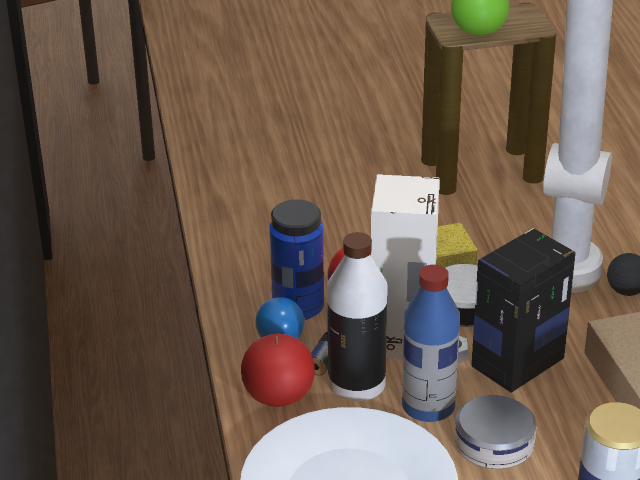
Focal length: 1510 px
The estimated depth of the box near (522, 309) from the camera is 1.61m.
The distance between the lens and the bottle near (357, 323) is 1.61m.
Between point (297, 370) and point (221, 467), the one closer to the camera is point (297, 370).
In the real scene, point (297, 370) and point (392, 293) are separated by 0.14m, point to point.
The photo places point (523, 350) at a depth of 1.65m.
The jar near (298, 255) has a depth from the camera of 1.72m.
